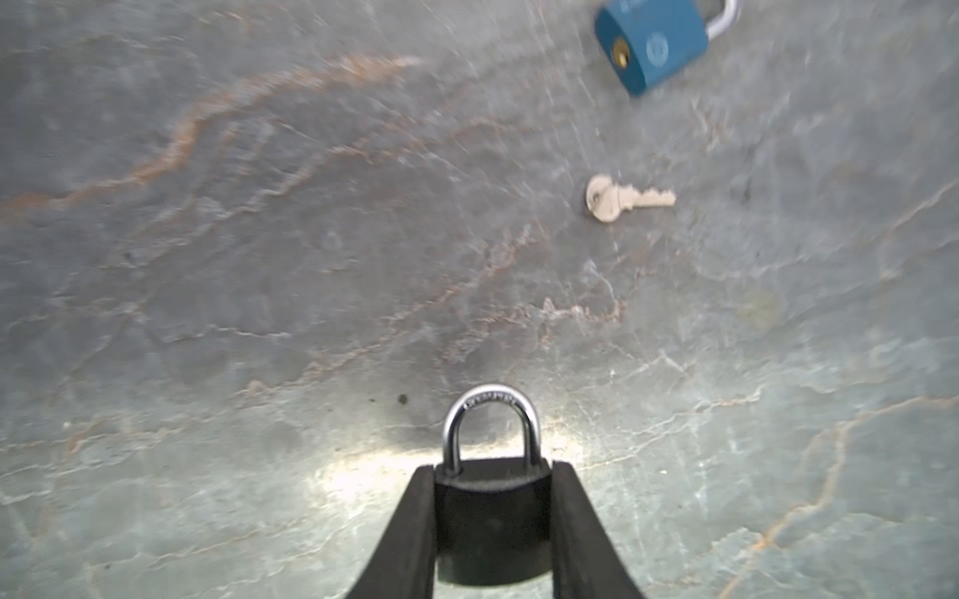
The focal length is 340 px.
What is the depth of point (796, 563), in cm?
16.5
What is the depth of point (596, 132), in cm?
15.3
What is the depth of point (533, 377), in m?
0.150
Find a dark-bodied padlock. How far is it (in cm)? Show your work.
Location: (491, 493)
Edges: (435, 485), (550, 485)
Size in pixels = 550 − 435 = 115 px
Real size ≈ 2.9 cm
Depth = focal length × real size / size in pixels = 340 × 2.9 / 115 = 8.6 cm
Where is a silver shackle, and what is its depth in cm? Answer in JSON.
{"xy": [451, 442], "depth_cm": 10.2}
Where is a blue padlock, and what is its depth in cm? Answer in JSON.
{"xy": [654, 36], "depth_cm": 13.9}
